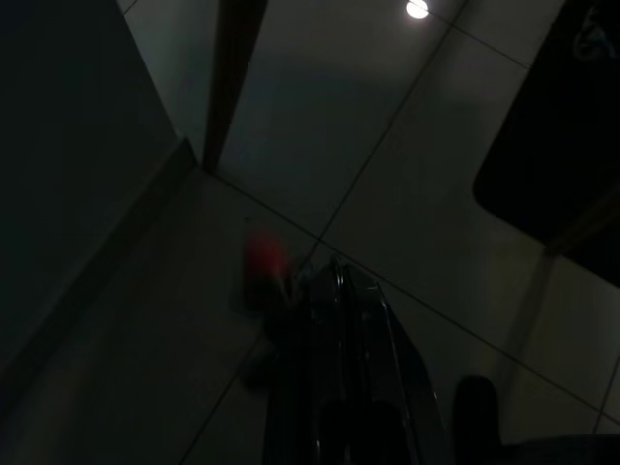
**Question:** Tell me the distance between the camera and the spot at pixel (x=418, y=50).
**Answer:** 32.3 inches

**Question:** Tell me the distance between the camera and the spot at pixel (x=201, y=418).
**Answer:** 23.8 inches

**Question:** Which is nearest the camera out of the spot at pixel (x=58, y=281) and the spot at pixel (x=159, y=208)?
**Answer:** the spot at pixel (x=58, y=281)

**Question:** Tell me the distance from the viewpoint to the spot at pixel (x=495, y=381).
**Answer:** 25.9 inches

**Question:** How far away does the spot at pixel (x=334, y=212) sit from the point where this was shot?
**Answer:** 28.0 inches

